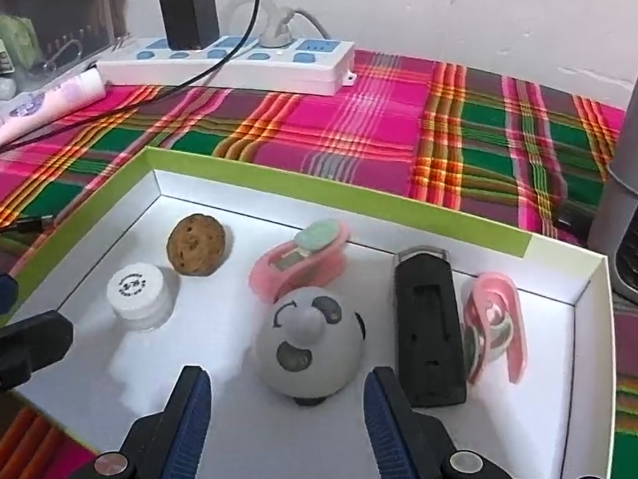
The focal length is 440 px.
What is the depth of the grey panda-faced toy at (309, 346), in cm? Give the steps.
Real span ≈ 4.3 cm
Edge pixels: (282, 394), (339, 297)
Span in pixels = √((339 - 282)² + (394 - 297)²) = 113 px
Distance from the camera = focal length × real span / span in pixels = 440 × 4.3 / 113 = 16.7 cm
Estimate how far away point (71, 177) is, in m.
0.286
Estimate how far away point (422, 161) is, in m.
0.265
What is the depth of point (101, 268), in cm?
21.8
